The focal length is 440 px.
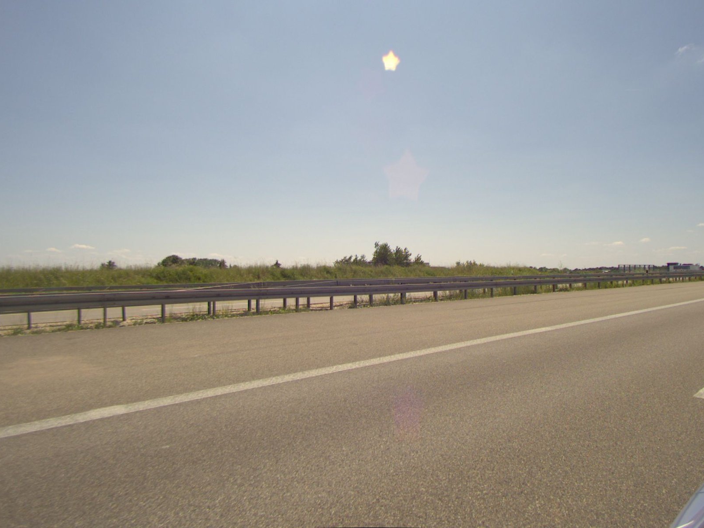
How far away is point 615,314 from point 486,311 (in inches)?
140

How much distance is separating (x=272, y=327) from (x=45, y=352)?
165 inches

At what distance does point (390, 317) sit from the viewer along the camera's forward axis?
38.3 ft

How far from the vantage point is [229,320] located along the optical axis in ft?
37.5

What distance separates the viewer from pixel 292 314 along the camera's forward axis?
41.1 feet

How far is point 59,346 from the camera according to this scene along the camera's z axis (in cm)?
798

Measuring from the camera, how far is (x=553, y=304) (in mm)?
15213

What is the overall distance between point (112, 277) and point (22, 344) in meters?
17.6

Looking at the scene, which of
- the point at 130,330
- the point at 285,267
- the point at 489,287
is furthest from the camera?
the point at 285,267

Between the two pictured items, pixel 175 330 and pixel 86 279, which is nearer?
pixel 175 330

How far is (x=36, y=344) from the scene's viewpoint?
27.2ft

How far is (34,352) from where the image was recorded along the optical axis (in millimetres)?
7543

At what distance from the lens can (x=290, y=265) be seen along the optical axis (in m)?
32.5

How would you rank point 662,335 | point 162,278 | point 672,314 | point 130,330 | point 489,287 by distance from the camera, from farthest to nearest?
1. point 162,278
2. point 489,287
3. point 672,314
4. point 130,330
5. point 662,335

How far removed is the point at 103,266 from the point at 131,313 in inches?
502

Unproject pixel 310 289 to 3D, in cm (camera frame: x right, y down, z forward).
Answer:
(-131, 80, 1413)

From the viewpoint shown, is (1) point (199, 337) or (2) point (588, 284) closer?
(1) point (199, 337)

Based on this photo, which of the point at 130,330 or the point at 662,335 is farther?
the point at 130,330

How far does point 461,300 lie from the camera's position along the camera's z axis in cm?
1718

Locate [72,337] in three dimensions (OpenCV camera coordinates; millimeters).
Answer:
(-5502, 1403, 8939)

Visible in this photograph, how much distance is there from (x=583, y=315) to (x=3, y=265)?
25.6 m

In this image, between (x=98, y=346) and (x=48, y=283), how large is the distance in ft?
57.8

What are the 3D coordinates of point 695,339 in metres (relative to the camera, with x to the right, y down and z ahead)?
(6.75, 1.42, 8.26)
